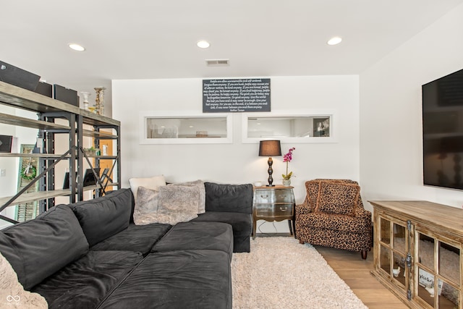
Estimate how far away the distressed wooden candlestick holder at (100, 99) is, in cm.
302.9
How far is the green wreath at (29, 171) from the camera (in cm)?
380.7
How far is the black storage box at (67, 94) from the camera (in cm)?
225.2
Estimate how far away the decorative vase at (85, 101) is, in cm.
278.3
